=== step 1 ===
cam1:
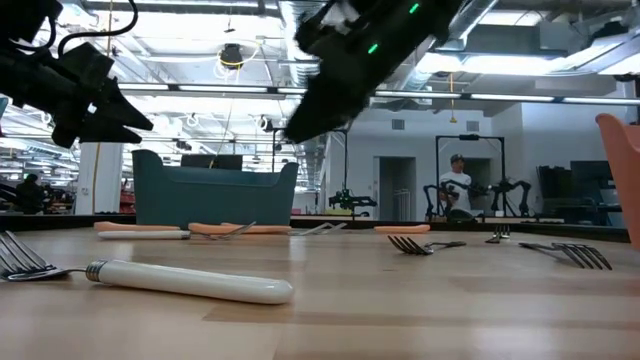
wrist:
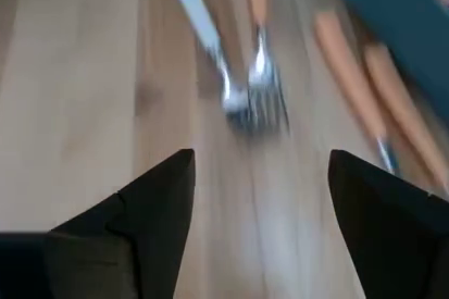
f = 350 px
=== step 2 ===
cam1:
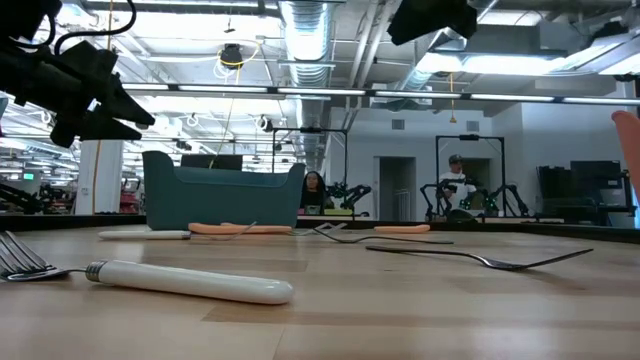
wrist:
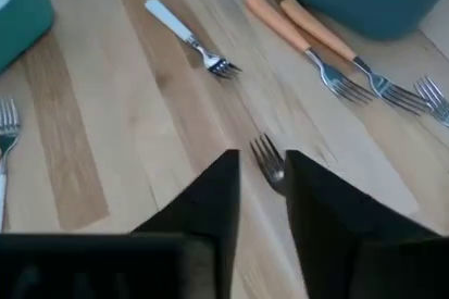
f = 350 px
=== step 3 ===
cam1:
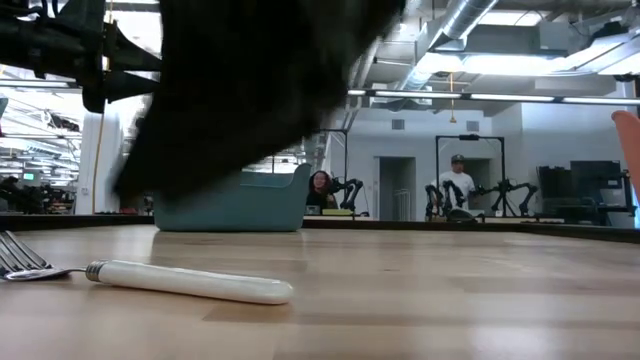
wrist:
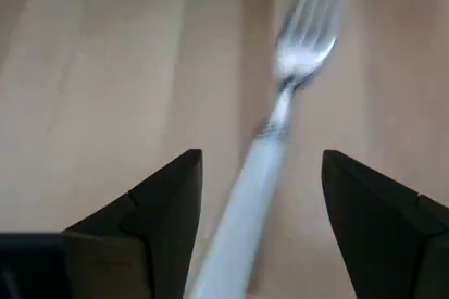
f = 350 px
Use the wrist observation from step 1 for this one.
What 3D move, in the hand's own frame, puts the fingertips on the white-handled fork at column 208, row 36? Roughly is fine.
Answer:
The gripper-frame move from the fingertips to the white-handled fork at column 208, row 36 is 3 cm left, 1 cm up and 17 cm forward.
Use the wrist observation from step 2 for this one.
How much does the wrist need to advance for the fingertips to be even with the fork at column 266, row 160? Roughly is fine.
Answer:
Along the tool axis, the fork at column 266, row 160 sits beyond the tool tip by 21 cm.
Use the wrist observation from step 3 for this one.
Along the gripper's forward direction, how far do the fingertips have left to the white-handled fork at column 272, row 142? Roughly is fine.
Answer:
The remaining forward travel before the fingers are even with the white-handled fork at column 272, row 142 is 3 cm.
